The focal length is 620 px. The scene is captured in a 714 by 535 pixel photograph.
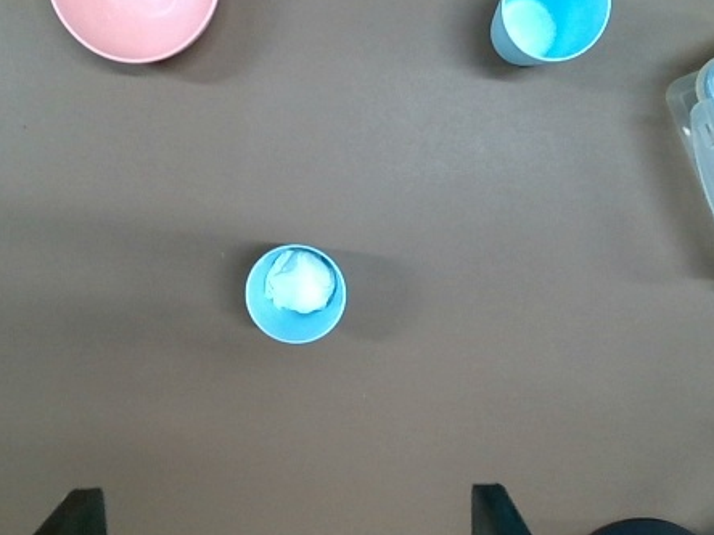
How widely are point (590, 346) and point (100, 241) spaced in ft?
1.454

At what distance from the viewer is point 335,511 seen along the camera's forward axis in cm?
58.0

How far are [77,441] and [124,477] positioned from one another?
5.5 cm

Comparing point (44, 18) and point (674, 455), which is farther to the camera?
point (674, 455)

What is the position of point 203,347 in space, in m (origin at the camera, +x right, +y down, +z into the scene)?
(-0.138, 0.072, 0.553)

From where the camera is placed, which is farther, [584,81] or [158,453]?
[158,453]

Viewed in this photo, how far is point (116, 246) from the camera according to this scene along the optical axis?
1.763 ft

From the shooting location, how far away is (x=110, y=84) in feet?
1.693

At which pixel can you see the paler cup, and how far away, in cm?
[295, 293], 52.8 cm

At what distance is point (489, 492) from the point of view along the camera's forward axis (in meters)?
0.145

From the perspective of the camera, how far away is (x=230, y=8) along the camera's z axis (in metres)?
0.509

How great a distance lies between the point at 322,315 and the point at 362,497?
187mm

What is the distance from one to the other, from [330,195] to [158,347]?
0.206 meters

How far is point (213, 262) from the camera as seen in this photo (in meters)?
0.542

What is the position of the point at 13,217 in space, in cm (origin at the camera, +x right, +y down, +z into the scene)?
(-30.1, -4.4, 53.1)

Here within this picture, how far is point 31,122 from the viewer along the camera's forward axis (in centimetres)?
51.9

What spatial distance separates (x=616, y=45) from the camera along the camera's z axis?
20.49 inches
